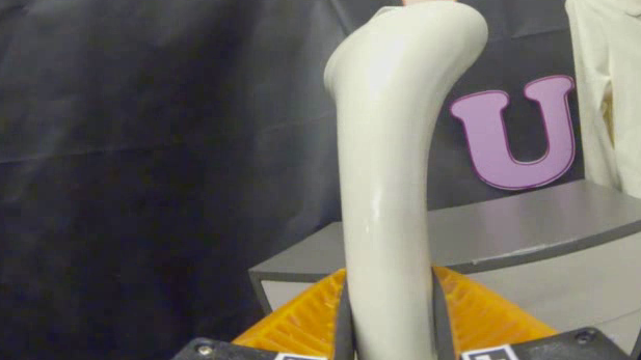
Query: Work out how far the orange crate at (496, 327) is from the camera's viewpoint. I need it in centimetres.
Result: 9.0 cm
Query: Check: the grey cabinet at (522, 233) nearer than 20 cm to camera?
Result: no
Query: Taking depth into account, what's the distance between the orange crate at (496, 327) and the point at (287, 358), in centimetres?
Result: 6.4 cm
Query: Of the point at (375, 279) and the point at (268, 5), is the latter farther from the camera?
Result: yes
